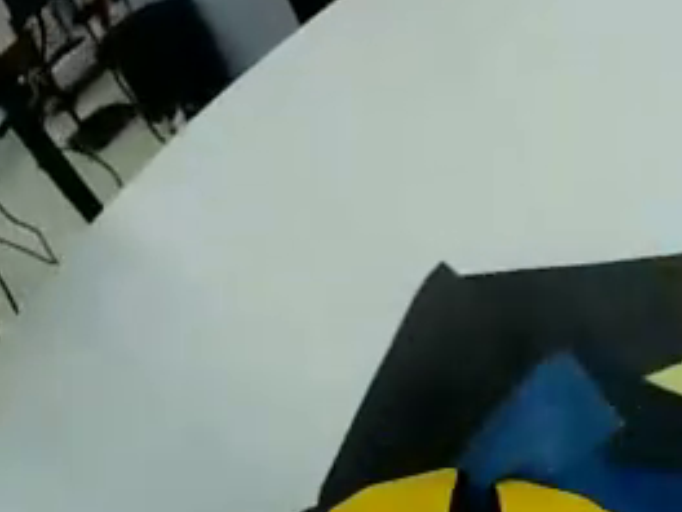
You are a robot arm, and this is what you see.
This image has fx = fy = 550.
pixel (164,3) camera depth (centimeters) = 218
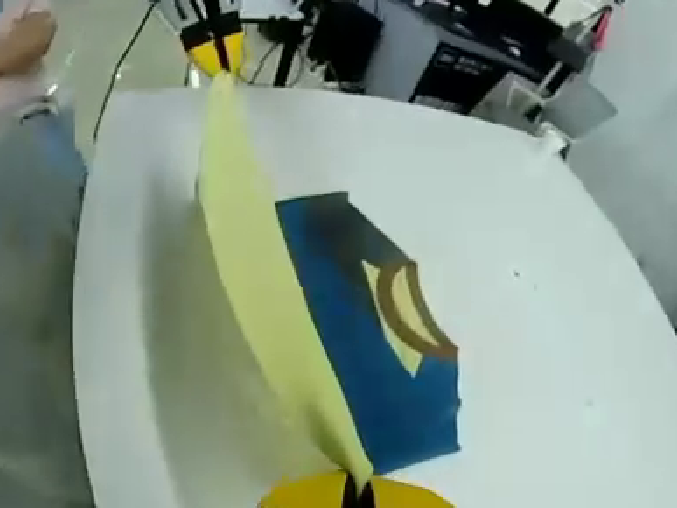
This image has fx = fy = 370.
pixel (240,400) camera depth (centimeters) = 30
